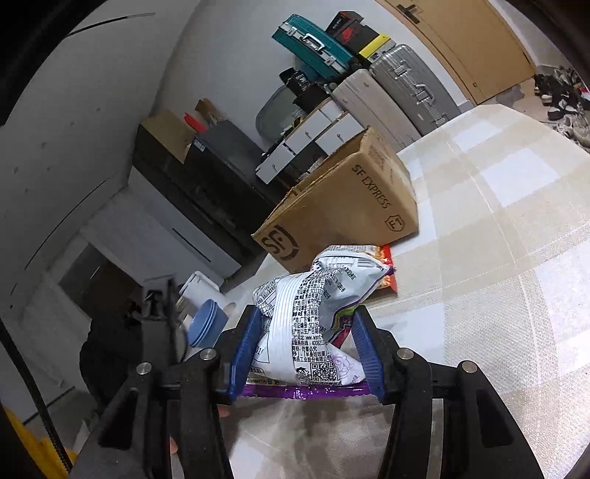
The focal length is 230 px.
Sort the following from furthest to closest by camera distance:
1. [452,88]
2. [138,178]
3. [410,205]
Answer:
[138,178] > [452,88] > [410,205]

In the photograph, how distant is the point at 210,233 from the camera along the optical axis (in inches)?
128.26

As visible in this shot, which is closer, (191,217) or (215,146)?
(215,146)

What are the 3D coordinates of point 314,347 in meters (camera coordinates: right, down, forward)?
(0.005, 0.043, 0.099)

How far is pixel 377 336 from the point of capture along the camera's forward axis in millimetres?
88

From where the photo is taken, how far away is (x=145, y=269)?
10.354 feet

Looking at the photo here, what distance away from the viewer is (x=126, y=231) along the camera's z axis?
121.09 inches

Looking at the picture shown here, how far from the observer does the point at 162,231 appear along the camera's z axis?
3.528 m

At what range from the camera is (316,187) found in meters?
0.246

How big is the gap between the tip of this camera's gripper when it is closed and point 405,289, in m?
0.120

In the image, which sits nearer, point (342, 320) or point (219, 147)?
point (342, 320)

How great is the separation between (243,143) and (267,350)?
2.737 metres

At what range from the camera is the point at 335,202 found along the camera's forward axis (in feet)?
0.820

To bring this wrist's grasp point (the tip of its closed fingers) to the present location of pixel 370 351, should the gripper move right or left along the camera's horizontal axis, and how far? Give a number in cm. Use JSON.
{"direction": "right", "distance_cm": 2.6}

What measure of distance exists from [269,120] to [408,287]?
2556mm

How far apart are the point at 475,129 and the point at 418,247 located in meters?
0.272

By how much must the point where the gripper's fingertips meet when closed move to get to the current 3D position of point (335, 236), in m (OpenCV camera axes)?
(0.038, -0.060, 0.156)

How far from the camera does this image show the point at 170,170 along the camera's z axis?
8.570ft

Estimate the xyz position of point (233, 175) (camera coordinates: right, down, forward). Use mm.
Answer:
(-753, -852, 2230)

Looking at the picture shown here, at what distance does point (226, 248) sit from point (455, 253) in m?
3.480

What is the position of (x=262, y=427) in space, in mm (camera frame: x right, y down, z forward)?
(-47, 194, 197)

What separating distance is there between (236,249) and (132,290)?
2137mm

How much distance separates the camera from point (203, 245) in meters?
3.508

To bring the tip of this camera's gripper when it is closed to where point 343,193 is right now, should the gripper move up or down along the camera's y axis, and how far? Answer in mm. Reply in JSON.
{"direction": "up", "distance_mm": 104}

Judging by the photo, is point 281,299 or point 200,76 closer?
point 281,299

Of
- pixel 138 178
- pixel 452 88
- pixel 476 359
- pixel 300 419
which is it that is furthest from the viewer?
pixel 138 178

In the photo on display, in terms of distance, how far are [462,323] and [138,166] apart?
4.240m
